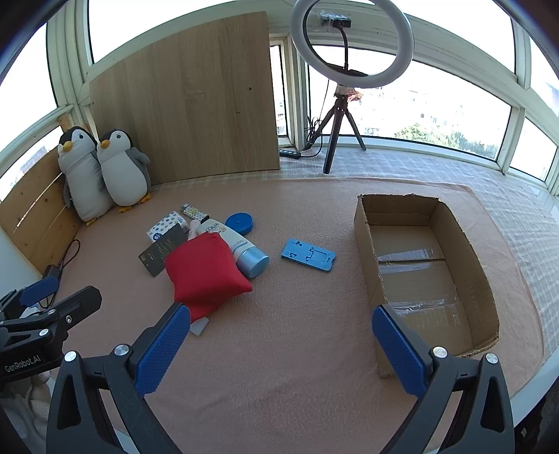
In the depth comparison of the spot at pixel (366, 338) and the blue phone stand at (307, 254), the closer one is the spot at pixel (366, 338).
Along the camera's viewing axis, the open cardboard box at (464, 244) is 23.9 centimeters out.
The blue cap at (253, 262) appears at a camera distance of 29.4 centimeters.
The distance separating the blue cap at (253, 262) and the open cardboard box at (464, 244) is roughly 32.3 centimeters.
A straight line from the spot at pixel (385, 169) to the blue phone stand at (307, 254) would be 34.4 centimeters long.
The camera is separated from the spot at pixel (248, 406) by 19.0 centimeters.
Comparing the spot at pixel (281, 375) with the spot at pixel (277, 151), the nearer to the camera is the spot at pixel (281, 375).
